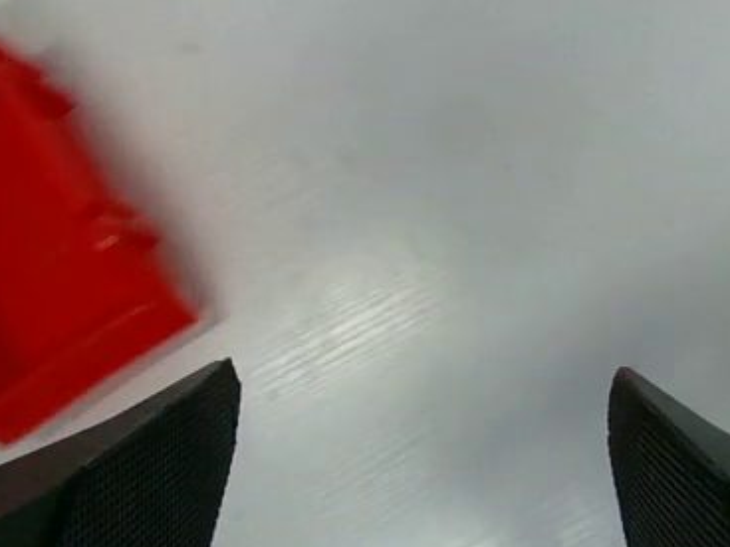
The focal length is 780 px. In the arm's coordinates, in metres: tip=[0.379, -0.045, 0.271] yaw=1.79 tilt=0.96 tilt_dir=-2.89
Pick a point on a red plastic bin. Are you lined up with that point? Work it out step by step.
Red plastic bin: pixel (0, 282)
Spot straight below the gripper: (460, 363)
Gap right in the image ≈ -0.251 m
Gap up in the image ≈ 0.040 m
Image right, in the arm's axes = (cos(yaw), sin(yaw)) = (cos(1.79), sin(1.79)) = (-0.217, 0.976)
Image up, in the arm's axes = (-sin(yaw), cos(yaw)) = (-0.976, -0.217)
Move = gap right × image right + gap up × image up = -0.251 × (-0.217, 0.976) + 0.040 × (-0.976, -0.217) = (0.015, -0.254) m
Goal = tip + move = (0.379, -0.045) + (0.015, -0.254) = (0.394, -0.299) m
Length of the move = √(0.015² + (-0.254)²) = 0.254 m
Lined up (within 0.02 m)? 0.254 ≥ 0.02, so no
